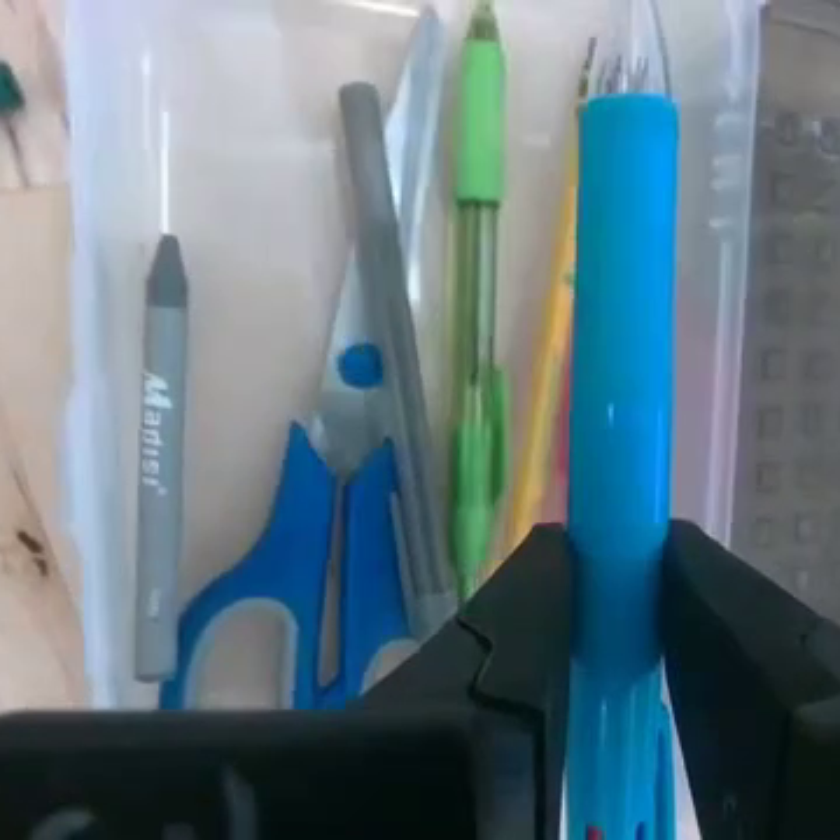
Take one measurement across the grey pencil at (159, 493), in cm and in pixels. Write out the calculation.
Real size ≈ 8.7 cm
Endpoints: (153, 680), (169, 237)
Size in pixels = √((169 − 153)² + (680 − 237)²) = 443 px
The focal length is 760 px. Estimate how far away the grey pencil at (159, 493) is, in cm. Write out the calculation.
Depth = focal length × real size / size in pixels = 760 × 8.7 / 443 = 14.9 cm
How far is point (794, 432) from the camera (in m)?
0.229
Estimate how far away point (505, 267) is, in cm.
17.9
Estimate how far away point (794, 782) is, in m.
0.057
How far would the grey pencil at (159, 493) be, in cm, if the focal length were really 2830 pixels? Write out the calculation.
Depth = focal length × real size / size in pixels = 2830 × 8.7 / 443 = 55.6 cm
